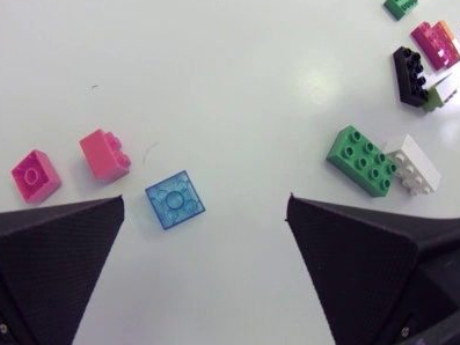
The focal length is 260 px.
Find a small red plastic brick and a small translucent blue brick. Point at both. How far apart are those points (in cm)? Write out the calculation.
Small red plastic brick: pixel (108, 161), depth: about 16.9 cm
Small translucent blue brick: pixel (173, 195), depth: about 17.4 cm
Difference in the image plane: about 4.9 cm
Depth difference = 17.4 - 16.9 = 0.5 cm
Straight-line distance = sqrt(difference in the image plane^2 + depth difference^2) = sqrt(4.9^2 + 0.5^2) = 4.9 cm
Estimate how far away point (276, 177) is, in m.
0.200
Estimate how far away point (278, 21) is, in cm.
23.9
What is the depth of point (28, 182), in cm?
17.2
